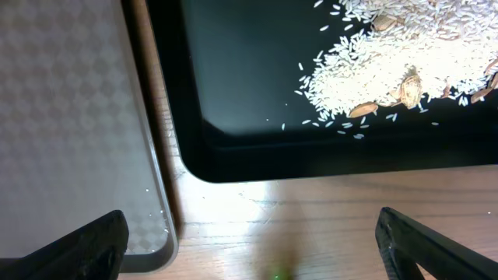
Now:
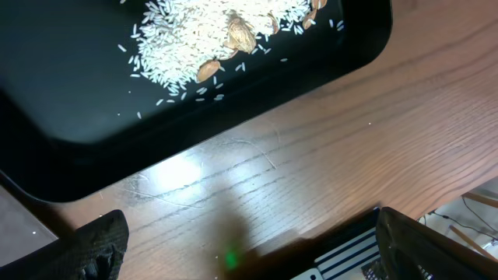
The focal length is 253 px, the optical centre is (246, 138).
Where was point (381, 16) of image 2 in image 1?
out of view
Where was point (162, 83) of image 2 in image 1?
[317, 107]
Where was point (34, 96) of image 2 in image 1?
[210, 81]
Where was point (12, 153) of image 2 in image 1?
[182, 124]
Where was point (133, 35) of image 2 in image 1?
[315, 59]
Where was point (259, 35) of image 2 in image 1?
[424, 94]
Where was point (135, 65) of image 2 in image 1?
[303, 84]
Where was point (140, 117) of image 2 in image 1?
[283, 128]
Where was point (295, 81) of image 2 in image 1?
[441, 148]
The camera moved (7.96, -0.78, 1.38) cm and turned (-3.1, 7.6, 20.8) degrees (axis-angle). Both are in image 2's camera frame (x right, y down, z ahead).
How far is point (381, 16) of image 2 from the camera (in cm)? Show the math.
Match in image 1: out of view, so can't triangulate
Depth by eye ≈ 17.7 cm
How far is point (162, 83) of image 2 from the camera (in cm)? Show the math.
Match in image 1: (317, 107)
Lens distortion: small
With the camera's turn undone = (317, 107) rotated by (3.1, -7.6, -20.8) degrees = (265, 77)
Disparity in x = 265 - 162 = 103 px
Pixels from centre = 265 - 246 = 19 px
Depth = (focal length * move right - pixels from centre * move ahead) / disparity = (253 * 7.96 - 19 * 1.38) / 103 = (2013.88 - 26.22) / 103 = 1987.66 / 103 = 19.3 cm
